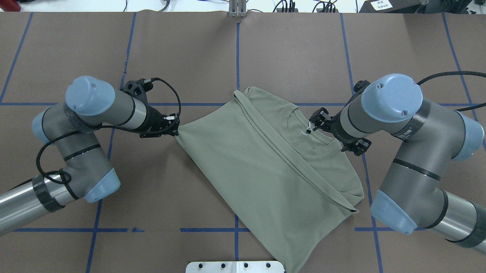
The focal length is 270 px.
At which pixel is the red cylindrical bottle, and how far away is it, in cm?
(7, 5), 111.9 cm
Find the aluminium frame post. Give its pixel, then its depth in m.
(237, 8), 0.989 m
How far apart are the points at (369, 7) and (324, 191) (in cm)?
83.1
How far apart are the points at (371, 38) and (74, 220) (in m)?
1.167
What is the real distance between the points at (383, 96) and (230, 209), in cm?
52.7
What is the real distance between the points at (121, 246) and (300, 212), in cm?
51.1
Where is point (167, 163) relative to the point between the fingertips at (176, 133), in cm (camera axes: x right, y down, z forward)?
-3.3, 9.4, 1.8
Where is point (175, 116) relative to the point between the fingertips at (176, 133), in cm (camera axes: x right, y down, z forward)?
2.3, -4.4, -9.5
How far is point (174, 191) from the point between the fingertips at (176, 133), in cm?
17.4
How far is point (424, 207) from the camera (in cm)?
42.6
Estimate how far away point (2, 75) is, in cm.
93.0
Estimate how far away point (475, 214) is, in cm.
42.3
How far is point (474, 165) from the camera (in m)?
0.833
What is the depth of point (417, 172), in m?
0.428
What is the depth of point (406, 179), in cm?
43.3
